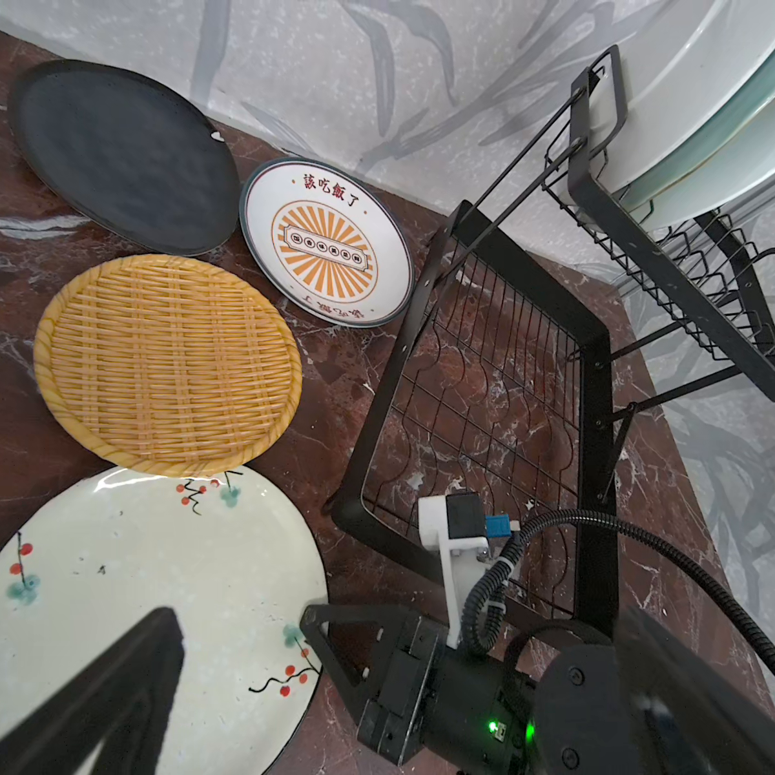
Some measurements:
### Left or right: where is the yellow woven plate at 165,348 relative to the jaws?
left

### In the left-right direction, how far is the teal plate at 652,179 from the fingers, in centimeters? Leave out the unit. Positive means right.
16.9

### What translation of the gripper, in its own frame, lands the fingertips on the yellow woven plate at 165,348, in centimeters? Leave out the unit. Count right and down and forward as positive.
[-17.4, 3.8, 25.1]

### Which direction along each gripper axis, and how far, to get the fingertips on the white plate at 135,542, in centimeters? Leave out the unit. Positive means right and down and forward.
[-16.6, 12.2, 14.9]

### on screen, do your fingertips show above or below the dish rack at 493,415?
below

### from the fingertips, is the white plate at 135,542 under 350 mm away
yes

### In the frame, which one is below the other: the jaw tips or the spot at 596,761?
the spot at 596,761

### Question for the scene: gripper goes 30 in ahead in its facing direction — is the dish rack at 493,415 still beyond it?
no

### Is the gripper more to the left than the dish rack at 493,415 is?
yes

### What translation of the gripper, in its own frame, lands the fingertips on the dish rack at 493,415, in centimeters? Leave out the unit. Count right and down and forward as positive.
[12.0, 17.8, 39.3]

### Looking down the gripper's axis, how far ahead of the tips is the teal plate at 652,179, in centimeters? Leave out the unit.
24.6

